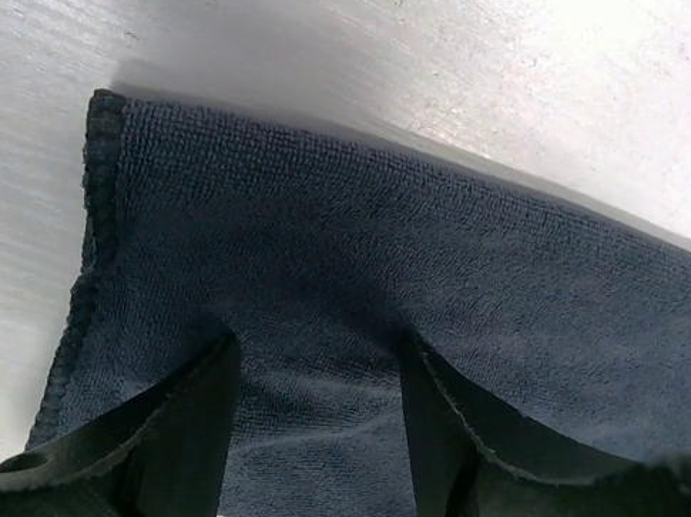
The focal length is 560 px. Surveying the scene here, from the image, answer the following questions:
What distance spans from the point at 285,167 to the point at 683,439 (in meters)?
0.183

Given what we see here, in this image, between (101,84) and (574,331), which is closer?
(101,84)

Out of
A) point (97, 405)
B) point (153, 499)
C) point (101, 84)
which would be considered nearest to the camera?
point (153, 499)

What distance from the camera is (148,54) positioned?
0.103 m

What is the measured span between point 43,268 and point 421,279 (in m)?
0.090

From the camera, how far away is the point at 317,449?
17.6 cm

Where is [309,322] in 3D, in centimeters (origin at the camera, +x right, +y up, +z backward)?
(-0.9, -1.6, -14.3)

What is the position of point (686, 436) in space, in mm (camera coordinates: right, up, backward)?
(125, -65, -202)

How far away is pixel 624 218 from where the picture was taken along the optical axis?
0.459 ft

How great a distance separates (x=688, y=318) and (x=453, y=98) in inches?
4.05

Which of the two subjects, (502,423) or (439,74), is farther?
(439,74)

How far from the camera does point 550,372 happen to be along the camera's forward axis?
0.168 meters

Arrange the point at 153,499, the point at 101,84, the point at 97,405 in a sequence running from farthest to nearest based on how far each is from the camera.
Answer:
the point at 97,405, the point at 101,84, the point at 153,499

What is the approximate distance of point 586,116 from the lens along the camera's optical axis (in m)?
0.121

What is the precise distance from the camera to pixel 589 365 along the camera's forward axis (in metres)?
0.168

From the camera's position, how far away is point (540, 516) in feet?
0.158

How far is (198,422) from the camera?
0.104 metres

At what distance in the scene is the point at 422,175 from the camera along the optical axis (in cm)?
12.2

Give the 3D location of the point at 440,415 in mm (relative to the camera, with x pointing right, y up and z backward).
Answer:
(16, -25, -91)

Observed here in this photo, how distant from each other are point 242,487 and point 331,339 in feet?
0.214

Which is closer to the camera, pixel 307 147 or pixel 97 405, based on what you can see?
pixel 307 147

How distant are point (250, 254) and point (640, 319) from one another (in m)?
0.112
